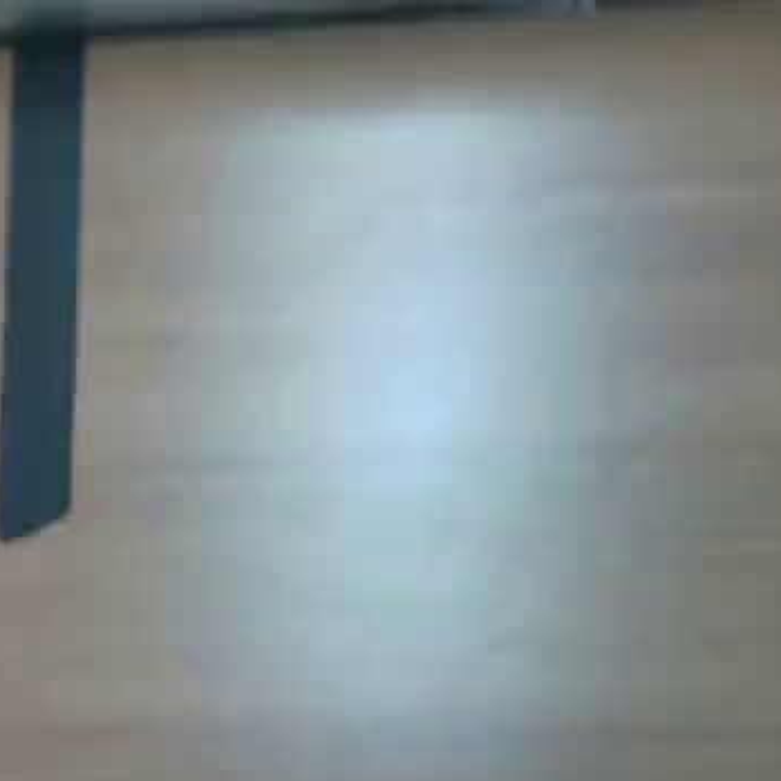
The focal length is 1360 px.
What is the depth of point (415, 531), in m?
0.399
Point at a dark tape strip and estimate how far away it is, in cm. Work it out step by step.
Location: (45, 124)
Edges: (4, 287), (78, 290)
Apparent size = sqrt((78 - 4)^2 + (290 - 287)^2) = 74 px
Physical size: about 2.3 cm
Depth = focal length * physical size / apparent size = 1360 * 2.3 / 74 = 42.3 cm
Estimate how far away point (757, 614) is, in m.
0.384
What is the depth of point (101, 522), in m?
0.410
